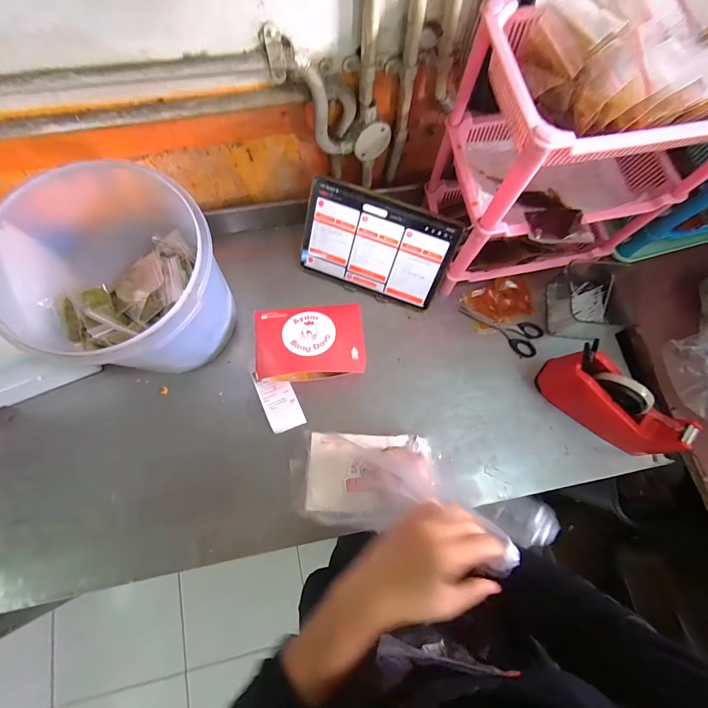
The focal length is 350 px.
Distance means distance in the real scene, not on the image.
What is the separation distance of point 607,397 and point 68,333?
784 mm

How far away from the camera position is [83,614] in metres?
1.252

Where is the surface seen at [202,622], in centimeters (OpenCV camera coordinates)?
(-51.9, 91.8, 118.3)

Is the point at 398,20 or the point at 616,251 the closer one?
the point at 398,20

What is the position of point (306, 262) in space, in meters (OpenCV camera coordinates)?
(-0.088, -0.170, 0.644)

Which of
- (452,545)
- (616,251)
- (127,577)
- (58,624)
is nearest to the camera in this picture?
(452,545)

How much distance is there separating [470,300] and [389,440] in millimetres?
319

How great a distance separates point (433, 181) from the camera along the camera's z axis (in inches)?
23.94

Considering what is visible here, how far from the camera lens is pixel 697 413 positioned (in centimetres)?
55.5

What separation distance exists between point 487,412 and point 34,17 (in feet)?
2.490

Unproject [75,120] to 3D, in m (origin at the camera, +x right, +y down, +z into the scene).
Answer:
(-0.355, -0.297, 0.442)

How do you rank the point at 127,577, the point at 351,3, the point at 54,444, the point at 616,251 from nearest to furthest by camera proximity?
the point at 351,3 → the point at 127,577 → the point at 54,444 → the point at 616,251

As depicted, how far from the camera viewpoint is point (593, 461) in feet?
1.913

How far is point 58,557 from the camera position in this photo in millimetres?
511

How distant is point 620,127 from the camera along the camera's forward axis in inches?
13.85

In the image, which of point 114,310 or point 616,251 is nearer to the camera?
point 114,310

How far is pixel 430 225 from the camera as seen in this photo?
554 mm

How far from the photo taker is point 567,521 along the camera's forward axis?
3.539ft

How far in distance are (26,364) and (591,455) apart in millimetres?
882

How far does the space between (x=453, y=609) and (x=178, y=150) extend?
67.6 centimetres

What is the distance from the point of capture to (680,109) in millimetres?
346

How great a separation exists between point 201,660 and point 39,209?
4.515 feet

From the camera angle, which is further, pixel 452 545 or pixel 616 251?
pixel 616 251
